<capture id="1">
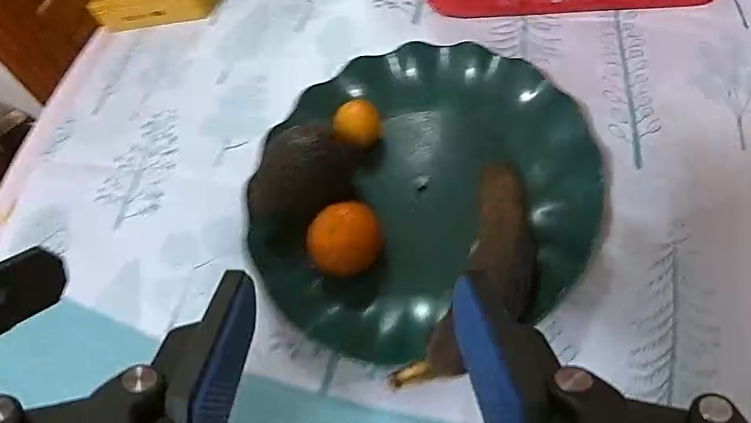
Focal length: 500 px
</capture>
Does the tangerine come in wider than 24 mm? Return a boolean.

True

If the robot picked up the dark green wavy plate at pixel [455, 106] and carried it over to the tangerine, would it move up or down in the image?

Down.

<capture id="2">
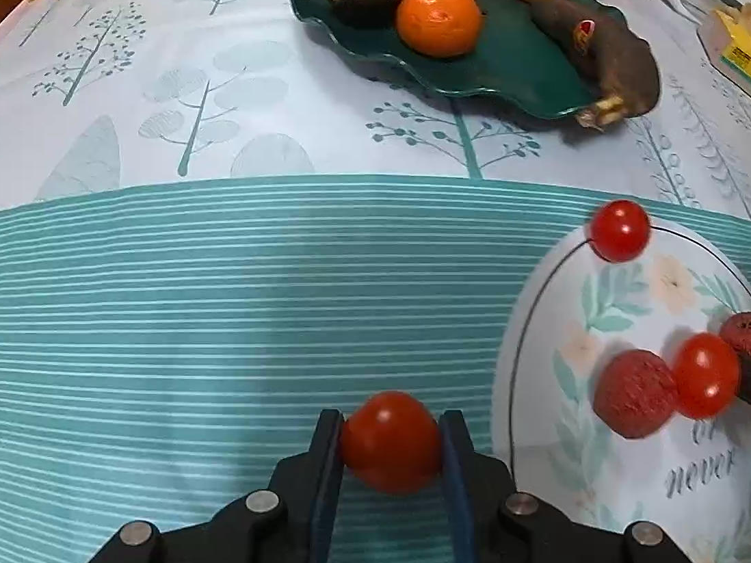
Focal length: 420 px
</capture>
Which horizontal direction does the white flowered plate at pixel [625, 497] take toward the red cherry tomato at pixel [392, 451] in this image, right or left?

Left.

